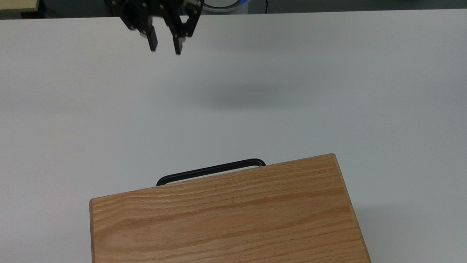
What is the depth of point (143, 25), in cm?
61.8
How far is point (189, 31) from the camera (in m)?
0.614
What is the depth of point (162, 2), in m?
0.571
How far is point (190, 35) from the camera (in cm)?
62.1
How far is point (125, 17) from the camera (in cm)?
60.8
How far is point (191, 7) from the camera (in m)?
0.585
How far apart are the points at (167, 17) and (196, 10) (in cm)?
4.6
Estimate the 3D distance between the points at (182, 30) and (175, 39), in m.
0.021
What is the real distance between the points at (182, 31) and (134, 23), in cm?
7.3
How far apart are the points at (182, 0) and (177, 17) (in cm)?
4.3
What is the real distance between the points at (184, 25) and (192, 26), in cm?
2.5
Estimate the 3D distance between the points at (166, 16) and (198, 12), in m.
0.050
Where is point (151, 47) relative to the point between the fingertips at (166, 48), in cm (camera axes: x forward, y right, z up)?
-1.3, -2.2, -0.1
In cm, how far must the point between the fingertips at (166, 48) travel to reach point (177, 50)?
2.7
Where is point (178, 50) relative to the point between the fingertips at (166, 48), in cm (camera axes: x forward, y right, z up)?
-1.5, 2.2, -0.7
